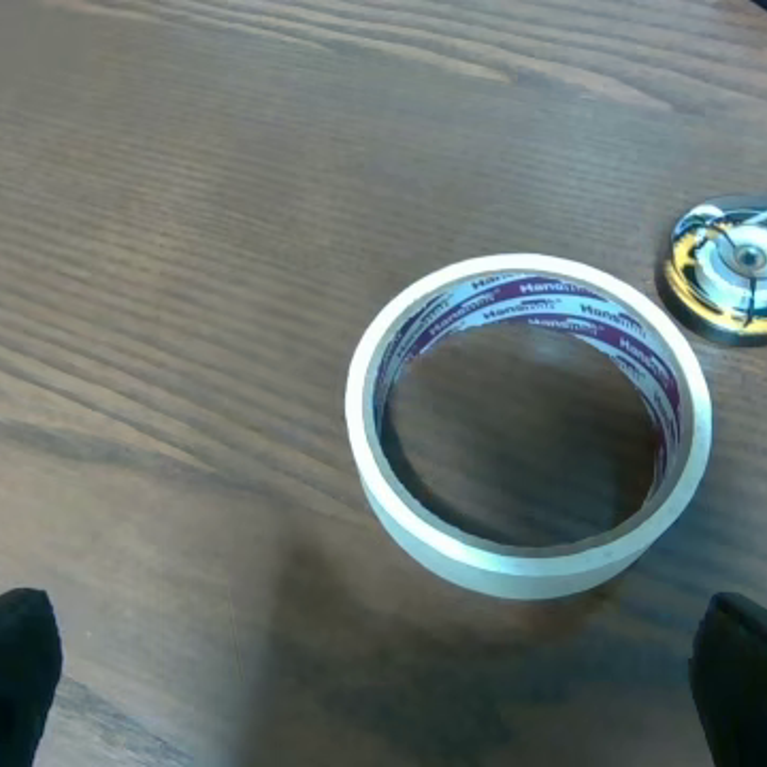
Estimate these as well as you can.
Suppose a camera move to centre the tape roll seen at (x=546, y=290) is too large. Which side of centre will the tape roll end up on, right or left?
Left.

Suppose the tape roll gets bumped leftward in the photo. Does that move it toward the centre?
Yes.

